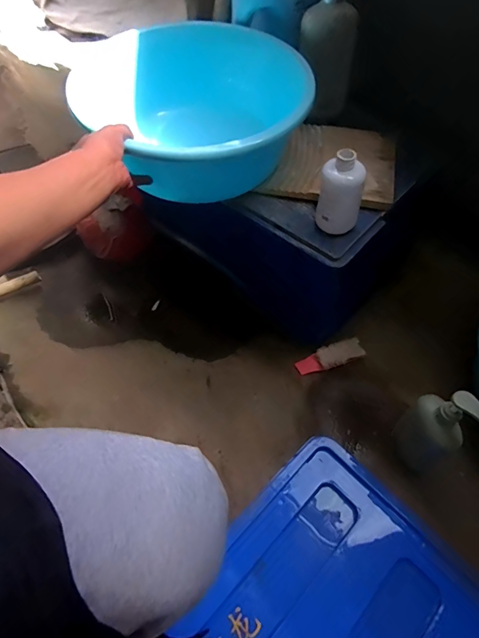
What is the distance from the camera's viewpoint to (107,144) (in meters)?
0.462

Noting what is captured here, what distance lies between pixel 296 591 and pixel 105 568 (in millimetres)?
429

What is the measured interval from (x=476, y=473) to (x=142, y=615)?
0.745 m

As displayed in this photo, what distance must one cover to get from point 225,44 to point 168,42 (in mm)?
99

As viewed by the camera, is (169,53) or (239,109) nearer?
(169,53)

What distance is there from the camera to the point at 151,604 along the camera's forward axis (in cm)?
26.7

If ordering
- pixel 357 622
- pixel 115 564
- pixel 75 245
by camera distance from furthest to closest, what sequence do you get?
pixel 75 245, pixel 357 622, pixel 115 564

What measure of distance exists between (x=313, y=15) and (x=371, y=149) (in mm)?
236

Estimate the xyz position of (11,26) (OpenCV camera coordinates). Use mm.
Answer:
(-448, -576, 760)

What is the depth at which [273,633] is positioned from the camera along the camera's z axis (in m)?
0.557

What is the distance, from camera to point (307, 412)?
0.751 metres

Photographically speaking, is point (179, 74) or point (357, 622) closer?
point (357, 622)

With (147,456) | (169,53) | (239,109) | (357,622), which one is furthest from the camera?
(239,109)

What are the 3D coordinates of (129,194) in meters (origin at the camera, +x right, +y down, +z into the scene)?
(-0.239, -0.270, 0.844)

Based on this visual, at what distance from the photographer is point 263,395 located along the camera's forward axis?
0.755m

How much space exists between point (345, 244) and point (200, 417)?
0.394m

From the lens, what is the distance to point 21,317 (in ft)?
2.765

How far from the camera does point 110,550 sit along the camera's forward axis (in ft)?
0.883

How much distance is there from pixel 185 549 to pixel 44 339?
2.200 ft

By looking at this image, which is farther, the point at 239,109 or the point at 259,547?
the point at 239,109

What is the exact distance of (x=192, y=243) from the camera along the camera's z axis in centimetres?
88.9

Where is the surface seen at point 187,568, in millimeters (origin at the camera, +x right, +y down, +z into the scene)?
(-35, 171, 274)

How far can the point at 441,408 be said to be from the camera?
0.569 metres
